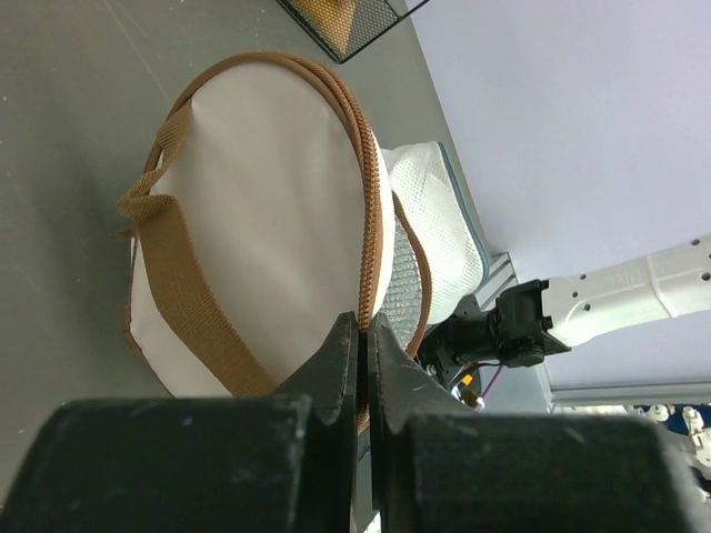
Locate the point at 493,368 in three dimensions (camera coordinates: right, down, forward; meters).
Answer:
(0.207, 0.158, 0.677)

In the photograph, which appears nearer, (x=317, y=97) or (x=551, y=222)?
(x=317, y=97)

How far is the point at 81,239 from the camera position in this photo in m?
0.266

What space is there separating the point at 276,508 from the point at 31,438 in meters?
0.269

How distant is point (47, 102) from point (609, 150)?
28.48 inches

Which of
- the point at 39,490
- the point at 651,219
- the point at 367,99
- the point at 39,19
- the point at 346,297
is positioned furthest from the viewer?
the point at 651,219

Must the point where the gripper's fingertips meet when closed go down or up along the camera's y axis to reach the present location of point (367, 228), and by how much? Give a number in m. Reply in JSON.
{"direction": "up", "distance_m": 0.031}

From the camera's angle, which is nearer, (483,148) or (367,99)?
(367,99)

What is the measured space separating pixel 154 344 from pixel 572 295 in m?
0.402

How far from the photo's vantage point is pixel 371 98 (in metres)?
0.576

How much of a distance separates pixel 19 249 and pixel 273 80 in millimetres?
193

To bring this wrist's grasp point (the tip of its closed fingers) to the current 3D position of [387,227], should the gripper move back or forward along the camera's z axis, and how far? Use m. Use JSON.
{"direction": "back", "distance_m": 0.018}

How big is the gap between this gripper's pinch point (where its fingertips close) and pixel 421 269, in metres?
0.107

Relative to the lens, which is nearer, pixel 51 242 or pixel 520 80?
pixel 51 242

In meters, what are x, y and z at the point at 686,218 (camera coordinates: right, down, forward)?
(0.502, -0.076, 0.663)

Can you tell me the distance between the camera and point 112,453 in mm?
32

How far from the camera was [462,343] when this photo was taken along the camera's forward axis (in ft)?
1.801

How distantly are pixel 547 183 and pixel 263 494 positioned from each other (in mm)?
806

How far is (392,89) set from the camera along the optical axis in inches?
24.78

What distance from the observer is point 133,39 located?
1.060ft

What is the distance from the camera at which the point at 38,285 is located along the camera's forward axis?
0.799 ft

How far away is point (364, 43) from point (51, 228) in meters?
0.396

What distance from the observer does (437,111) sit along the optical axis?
73.7 centimetres

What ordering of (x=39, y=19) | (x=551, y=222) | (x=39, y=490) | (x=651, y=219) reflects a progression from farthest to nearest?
(x=551, y=222), (x=651, y=219), (x=39, y=19), (x=39, y=490)

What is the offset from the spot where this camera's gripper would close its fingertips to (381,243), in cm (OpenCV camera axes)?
(0.5, -2.6, -2.2)

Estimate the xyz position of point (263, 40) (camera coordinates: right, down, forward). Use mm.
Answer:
(-98, -229, 435)

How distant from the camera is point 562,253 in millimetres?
783
